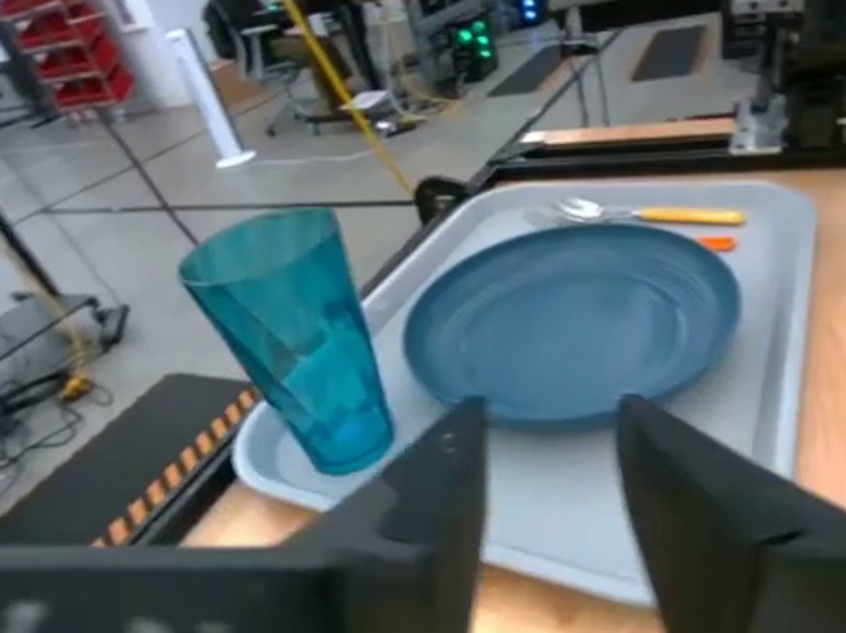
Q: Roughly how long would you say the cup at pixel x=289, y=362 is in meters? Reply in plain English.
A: Looks like 0.166 m.
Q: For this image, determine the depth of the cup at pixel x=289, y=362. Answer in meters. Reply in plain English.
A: 0.344 m or so.
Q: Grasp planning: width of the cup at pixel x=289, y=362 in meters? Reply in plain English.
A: Somewhere near 0.075 m.
